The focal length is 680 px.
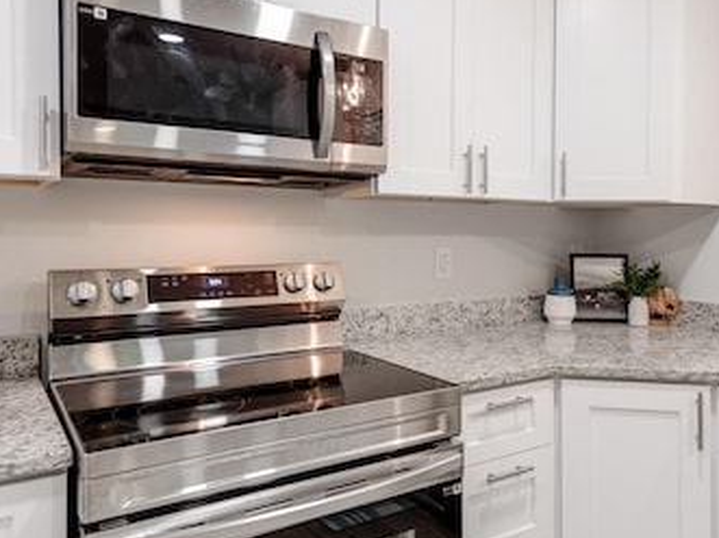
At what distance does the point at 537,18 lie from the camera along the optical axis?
218 cm

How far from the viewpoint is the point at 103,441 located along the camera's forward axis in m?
1.26

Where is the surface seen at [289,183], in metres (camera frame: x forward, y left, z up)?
(2.00, 0.19, 0.25)

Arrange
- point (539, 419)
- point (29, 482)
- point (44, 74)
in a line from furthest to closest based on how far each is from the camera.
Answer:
point (539, 419) → point (44, 74) → point (29, 482)

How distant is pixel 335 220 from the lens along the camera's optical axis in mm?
2194

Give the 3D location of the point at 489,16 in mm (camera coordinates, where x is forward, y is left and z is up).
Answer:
(2088, -413, 794)

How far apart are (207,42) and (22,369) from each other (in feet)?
2.96

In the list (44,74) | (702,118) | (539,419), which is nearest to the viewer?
(44,74)

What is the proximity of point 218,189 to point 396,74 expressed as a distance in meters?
0.60

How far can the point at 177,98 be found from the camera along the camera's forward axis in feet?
5.08

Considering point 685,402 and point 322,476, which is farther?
point 685,402

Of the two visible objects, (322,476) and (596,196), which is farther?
(596,196)

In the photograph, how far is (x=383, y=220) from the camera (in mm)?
2283

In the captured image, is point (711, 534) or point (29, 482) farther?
point (711, 534)

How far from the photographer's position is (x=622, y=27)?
2136 mm

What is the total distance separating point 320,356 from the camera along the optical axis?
1.91m

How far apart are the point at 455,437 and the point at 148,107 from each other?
998mm

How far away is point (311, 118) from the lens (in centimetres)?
171

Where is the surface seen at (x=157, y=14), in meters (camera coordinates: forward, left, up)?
(1.51, 0.42, 0.54)

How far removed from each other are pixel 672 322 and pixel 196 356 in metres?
1.70

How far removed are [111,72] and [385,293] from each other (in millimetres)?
1118

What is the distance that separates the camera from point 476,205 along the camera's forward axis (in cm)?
245

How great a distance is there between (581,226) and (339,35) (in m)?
1.45
